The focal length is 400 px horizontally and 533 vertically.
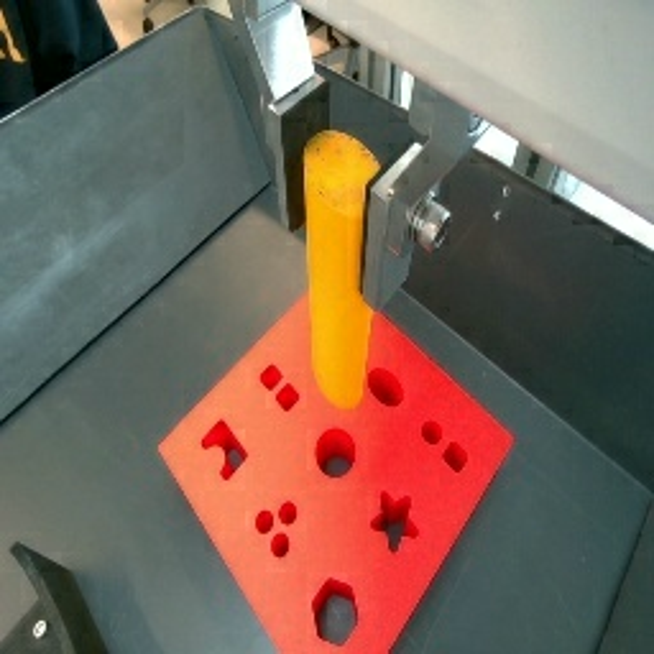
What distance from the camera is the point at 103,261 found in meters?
0.498

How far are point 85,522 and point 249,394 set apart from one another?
19.0 centimetres

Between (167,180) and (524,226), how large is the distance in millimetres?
438

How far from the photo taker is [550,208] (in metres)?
0.351

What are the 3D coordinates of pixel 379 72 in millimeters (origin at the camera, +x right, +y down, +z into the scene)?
(73, -234, 487)

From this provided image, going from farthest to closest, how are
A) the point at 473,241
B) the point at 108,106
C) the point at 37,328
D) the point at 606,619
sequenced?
the point at 108,106 → the point at 37,328 → the point at 473,241 → the point at 606,619

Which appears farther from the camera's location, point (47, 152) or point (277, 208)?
point (277, 208)

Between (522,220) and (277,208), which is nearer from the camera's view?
(522,220)

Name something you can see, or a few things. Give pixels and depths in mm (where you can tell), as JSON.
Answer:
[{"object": "dark tabletop", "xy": [134, 410], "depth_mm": 445}, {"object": "red block", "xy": [341, 466]}, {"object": "peg", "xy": [341, 277], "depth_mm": 146}]

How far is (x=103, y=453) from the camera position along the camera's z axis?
424 mm

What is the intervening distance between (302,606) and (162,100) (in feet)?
1.634

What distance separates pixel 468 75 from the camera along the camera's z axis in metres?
0.069

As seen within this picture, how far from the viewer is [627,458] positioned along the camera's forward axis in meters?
0.371

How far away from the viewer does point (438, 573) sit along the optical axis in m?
0.348

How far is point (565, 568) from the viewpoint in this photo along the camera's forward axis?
34.2 centimetres

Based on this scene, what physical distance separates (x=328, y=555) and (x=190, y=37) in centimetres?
53.8

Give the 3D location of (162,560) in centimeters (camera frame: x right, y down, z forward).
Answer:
(-14.7, 16.4, 37.0)

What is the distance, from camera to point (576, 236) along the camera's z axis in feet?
1.126
